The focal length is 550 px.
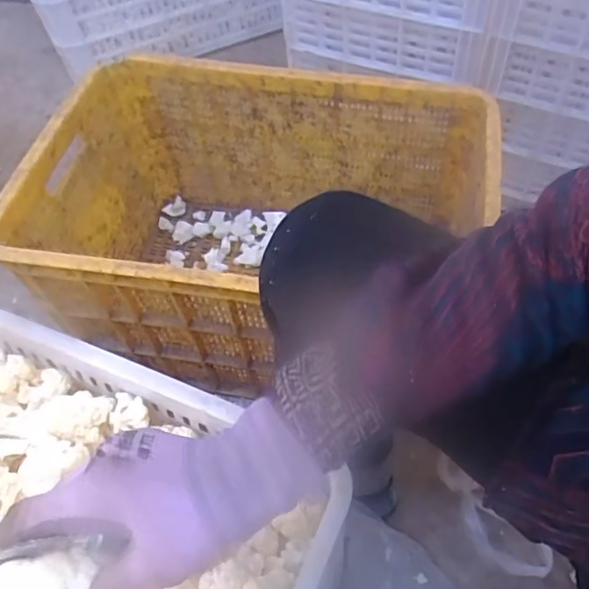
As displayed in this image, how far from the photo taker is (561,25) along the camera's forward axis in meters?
0.713

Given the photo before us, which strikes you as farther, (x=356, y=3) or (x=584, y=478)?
(x=356, y=3)

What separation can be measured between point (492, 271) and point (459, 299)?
23mm

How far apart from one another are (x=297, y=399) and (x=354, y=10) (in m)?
0.736

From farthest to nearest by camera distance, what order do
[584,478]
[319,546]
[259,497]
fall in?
[319,546] → [584,478] → [259,497]

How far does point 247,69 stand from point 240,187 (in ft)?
0.718

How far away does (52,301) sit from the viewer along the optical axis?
67.7 centimetres

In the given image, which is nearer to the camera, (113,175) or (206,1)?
(113,175)

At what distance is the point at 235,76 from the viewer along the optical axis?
0.780 metres

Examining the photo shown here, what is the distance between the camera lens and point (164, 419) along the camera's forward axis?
511 millimetres

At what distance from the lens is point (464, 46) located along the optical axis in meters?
0.786

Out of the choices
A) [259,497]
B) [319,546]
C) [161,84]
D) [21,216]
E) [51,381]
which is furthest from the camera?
[161,84]

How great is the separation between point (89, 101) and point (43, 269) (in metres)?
0.286

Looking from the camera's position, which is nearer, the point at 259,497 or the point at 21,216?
the point at 259,497

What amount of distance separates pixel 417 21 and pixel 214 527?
0.779 meters

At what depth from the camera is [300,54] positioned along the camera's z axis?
36.40 inches

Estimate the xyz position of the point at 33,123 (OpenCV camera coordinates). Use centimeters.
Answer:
(-54.8, -36.0, 125.9)

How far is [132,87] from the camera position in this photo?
83.9cm

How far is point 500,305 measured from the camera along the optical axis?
0.287m

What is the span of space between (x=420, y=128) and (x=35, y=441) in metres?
0.604

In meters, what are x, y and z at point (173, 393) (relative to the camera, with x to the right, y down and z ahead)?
(-0.100, 0.084, 0.471)

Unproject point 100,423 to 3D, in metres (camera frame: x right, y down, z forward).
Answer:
(-0.169, 0.115, 0.498)

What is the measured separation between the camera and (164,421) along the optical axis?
1.675 feet
